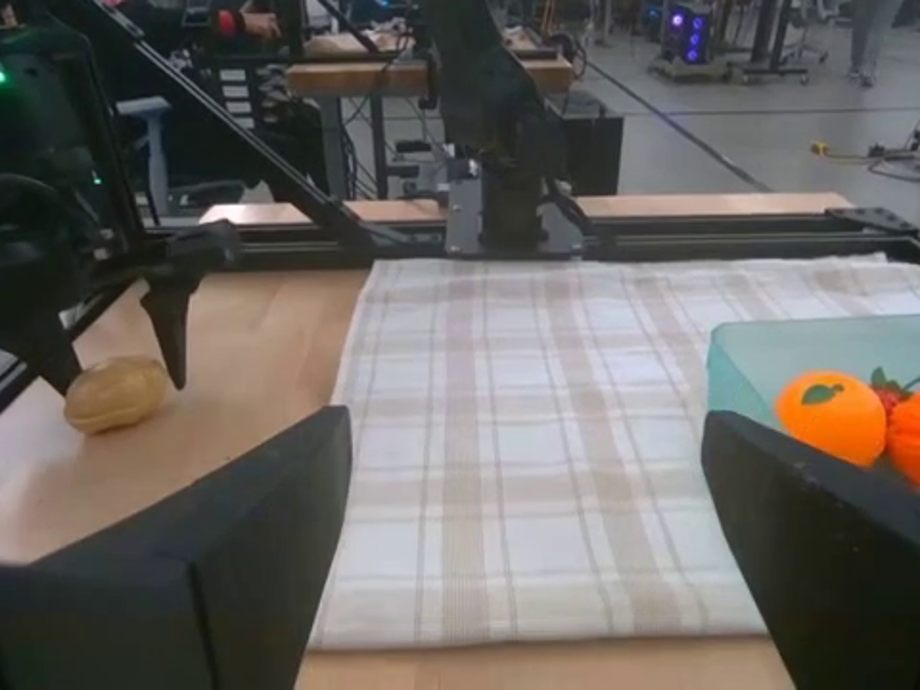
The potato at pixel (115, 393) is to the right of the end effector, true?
no

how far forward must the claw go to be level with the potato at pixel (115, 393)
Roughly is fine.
Close to 25 cm.

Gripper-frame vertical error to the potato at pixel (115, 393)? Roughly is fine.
Shift 11 cm down.

